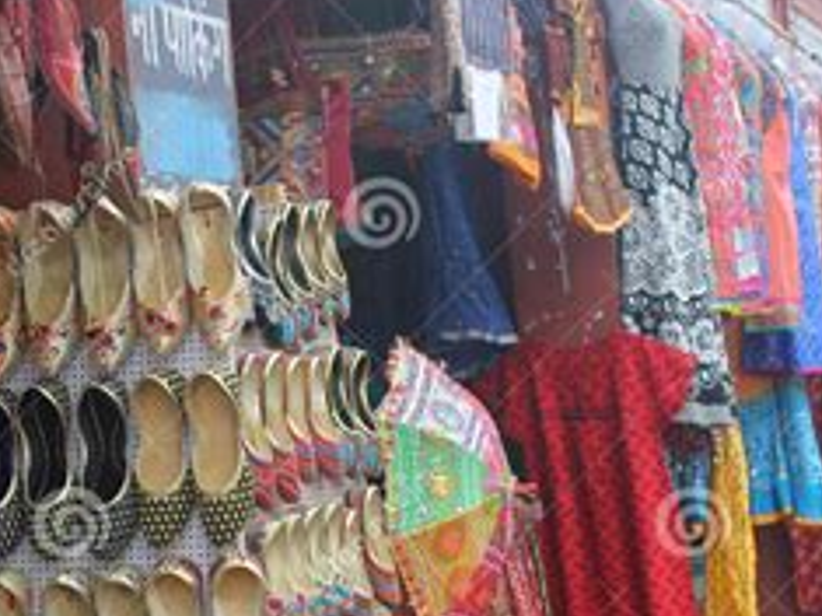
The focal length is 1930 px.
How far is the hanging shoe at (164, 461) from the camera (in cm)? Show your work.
Opposite edges: (153, 374), (167, 547)
True size parallel to the image plane ≈ 25.4 cm
Apparent size = √((167 − 153)² + (547 − 374)²) = 174 px
Depth = focal length × true size / apparent size = 1930 × 25.4 / 174 = 281.7 cm
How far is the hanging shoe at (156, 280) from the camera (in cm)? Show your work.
Opposite edges: (150, 187), (165, 352)
True size parallel to the image plane ≈ 24.4 cm
Apparent size = √((165 − 150)² + (352 − 187)²) = 166 px
Depth = focal length × true size / apparent size = 1930 × 24.4 / 166 = 283.7 cm
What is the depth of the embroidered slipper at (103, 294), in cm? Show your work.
Opposite edges: (101, 197), (112, 370)
True size parallel to the image plane ≈ 25.9 cm
Apparent size = √((112 − 101)² + (370 − 197)²) = 173 px
Depth = focal length × true size / apparent size = 1930 × 25.9 / 173 = 288.9 cm
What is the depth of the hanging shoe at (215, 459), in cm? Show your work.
Opposite edges: (204, 372), (233, 544)
True size parallel to the image plane ≈ 25.6 cm
Apparent size = √((233 − 204)² + (544 − 372)²) = 174 px
Depth = focal length × true size / apparent size = 1930 × 25.6 / 174 = 284.0 cm
